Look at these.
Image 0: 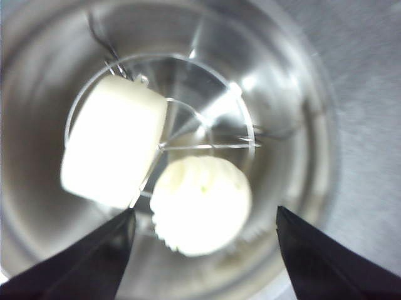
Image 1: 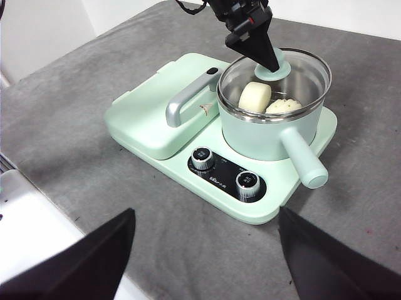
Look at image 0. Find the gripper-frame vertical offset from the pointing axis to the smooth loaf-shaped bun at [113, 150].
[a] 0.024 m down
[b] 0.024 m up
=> [b] 0.024 m up
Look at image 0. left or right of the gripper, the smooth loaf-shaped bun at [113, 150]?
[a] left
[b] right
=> [a] left
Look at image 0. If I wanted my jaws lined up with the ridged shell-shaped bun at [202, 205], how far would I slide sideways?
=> 0.003 m left
